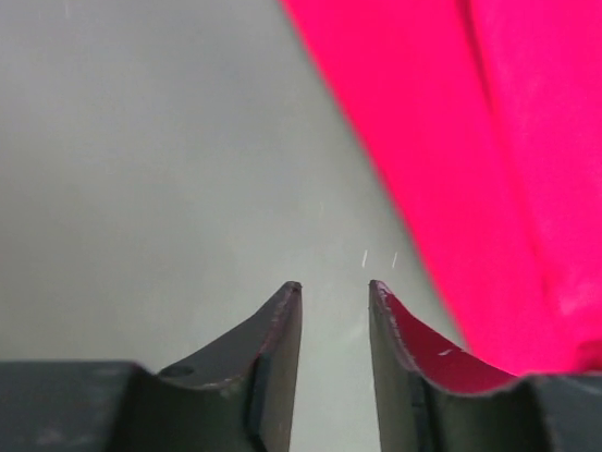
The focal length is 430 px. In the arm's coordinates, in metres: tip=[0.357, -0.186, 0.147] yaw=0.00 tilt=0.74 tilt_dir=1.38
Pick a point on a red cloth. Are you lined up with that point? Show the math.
Red cloth: pixel (486, 89)
Going straight down, the gripper lands at: (302, 237)
Offset right in the picture ≈ 0.118 m
Offset up in the picture ≈ 0.093 m
Picture right, in the arm's axes = (cos(yaw), sin(yaw)) = (cos(0.00), sin(0.00)) = (1.000, 0.000)
Picture up, in the arm's axes = (-sin(yaw), cos(yaw)) = (0.000, 1.000)
Move = offset right × picture right + offset up × picture up = 0.118 × (1.000, 0.000) + 0.093 × (0.000, 1.000) = (0.118, 0.093) m
Goal = tip + move = (0.357, -0.186) + (0.118, 0.093) = (0.475, -0.093) m
Distance to move = √(0.118² + 0.093²) = 0.150 m
Lined up (within 0.02 m)? 0.150 ≥ 0.02, so no
